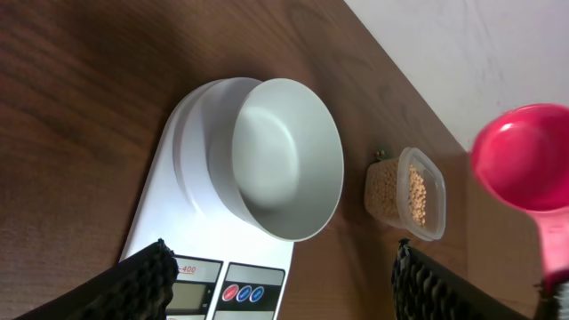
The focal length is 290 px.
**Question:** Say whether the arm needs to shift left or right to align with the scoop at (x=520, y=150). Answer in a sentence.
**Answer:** Aligning the TCP with the scoop at (x=520, y=150) requires a shift to the right.

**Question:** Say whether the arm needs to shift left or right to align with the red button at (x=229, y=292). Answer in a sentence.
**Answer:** Aligning the TCP with the red button at (x=229, y=292) requires a shift to the left.

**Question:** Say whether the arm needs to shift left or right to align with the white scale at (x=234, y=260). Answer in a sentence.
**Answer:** Aligning the TCP with the white scale at (x=234, y=260) requires a shift to the left.

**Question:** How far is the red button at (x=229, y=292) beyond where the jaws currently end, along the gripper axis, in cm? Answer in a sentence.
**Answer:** The approach depth from the fingertips to the red button at (x=229, y=292) is about 9.4 centimetres.

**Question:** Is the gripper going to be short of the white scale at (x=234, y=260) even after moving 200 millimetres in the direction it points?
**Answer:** No.

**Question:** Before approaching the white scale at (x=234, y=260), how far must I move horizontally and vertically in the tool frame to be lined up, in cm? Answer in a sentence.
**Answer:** To line the gripper up with the white scale at (x=234, y=260) in its own frame, it should move 4.3 centimetres left and 10.8 centimetres down.

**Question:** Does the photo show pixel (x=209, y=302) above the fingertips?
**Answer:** No.

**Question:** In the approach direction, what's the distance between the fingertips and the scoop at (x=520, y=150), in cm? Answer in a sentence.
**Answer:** The remaining forward travel before the fingers are even with the scoop at (x=520, y=150) is 9.9 centimetres.

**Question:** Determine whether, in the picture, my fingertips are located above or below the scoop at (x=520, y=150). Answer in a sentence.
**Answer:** In the picture, the fingertips are below the scoop at (x=520, y=150).

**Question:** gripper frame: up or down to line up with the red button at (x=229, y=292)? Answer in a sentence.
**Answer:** In the end effector's frame, the vertical direction toward the red button at (x=229, y=292) is down.

